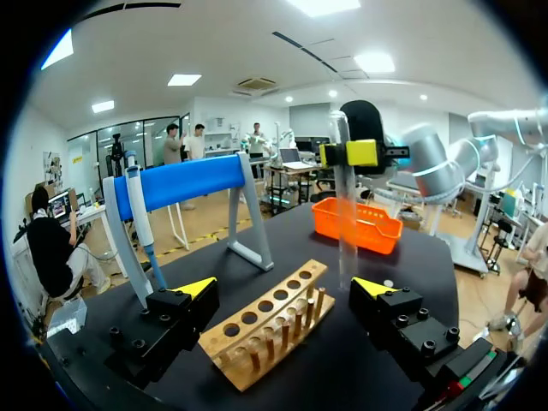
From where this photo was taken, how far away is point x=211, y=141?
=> 13.9 ft.
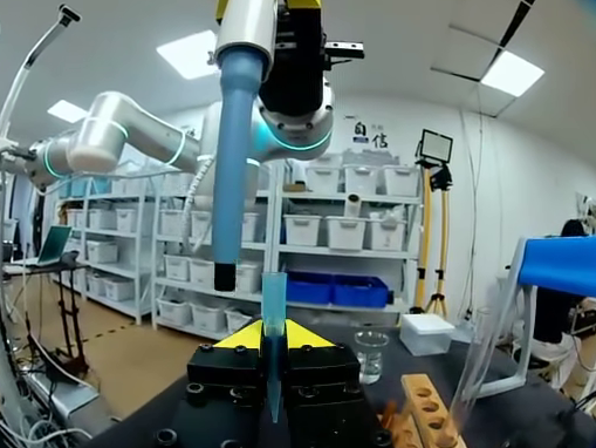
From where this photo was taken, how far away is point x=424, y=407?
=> 0.6 ft.
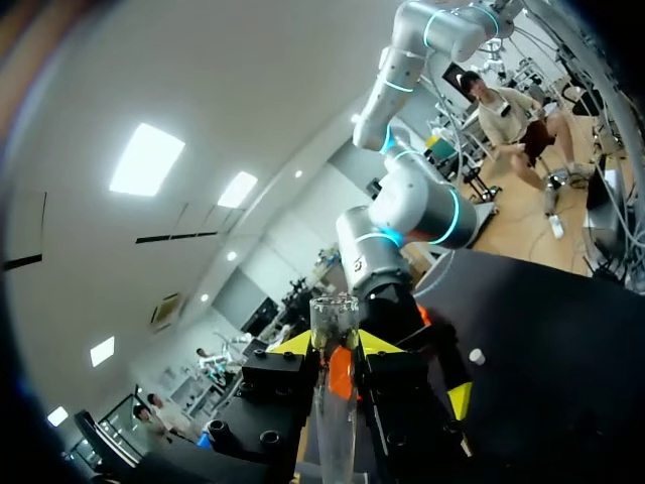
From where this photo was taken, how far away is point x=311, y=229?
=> 17.0 ft.
